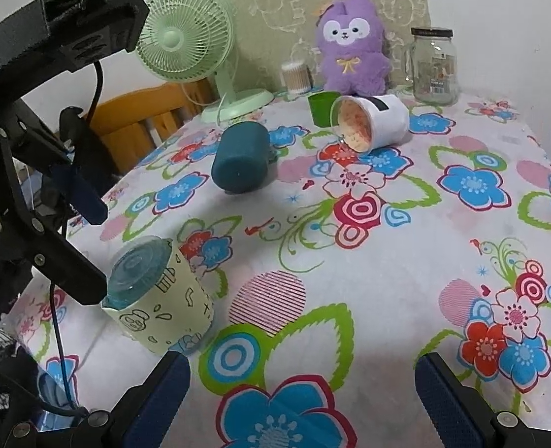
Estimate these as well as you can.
* **closer to viewer the surface at 92,266 vs the surface at 64,394:** surface at 92,266
* **the surface at 443,144 distance from viewpoint (cm):** 33.5
* **the surface at 464,351 depth value (cm):** 14.5
* **d(the surface at 305,306, the surface at 64,394) (cm):** 25.8
